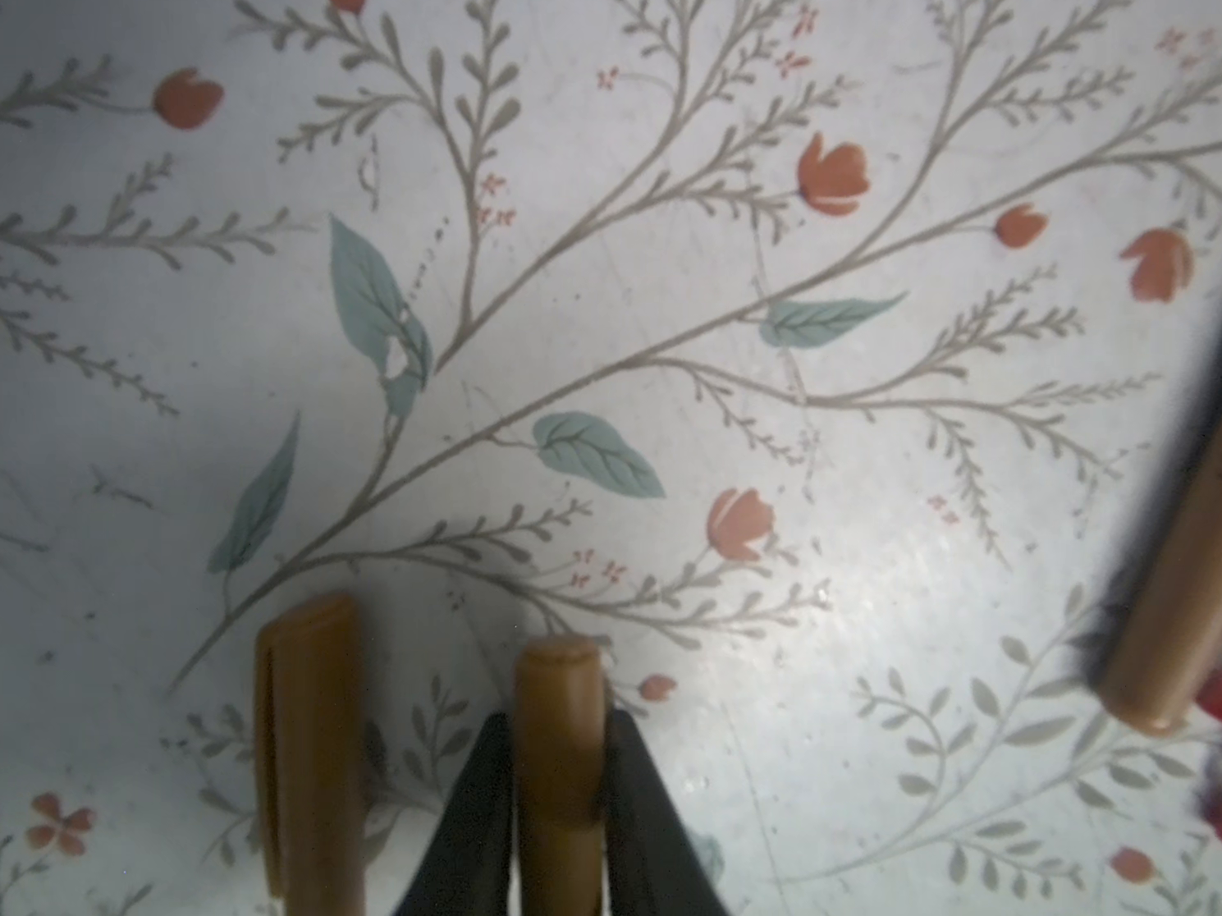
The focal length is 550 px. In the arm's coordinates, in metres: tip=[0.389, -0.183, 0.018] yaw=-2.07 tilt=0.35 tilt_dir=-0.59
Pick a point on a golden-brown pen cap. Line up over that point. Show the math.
Golden-brown pen cap: at (556, 753)
Going straight down, the gripper lands at: (555, 740)
Error right in the picture ~ -0.001 m
Error up in the picture ~ 0.010 m (measured in the arm's xy plane; from this camera angle, the point appears below the landing spot)
Picture right, in the arm's axes = (cos(yaw), sin(yaw)) = (cos(-2.07), sin(-2.07)) = (-0.479, -0.878)
Picture up, in the arm's axes = (-sin(yaw), cos(yaw)) = (0.878, -0.479)
Move = error right * picture right + error up * picture up = -0.001 * (-0.479, -0.878) + 0.010 * (0.878, -0.479) = (0.009, -0.004) m
Target = tip + move = (0.389, -0.183) + (0.009, -0.004) = (0.398, -0.187) m
Distance to move = sqrt(0.009**2 + (-0.004)**2) = 0.010 m
Lined up to begin with (within 0.02 m)? 0.010 < 0.02, so yes
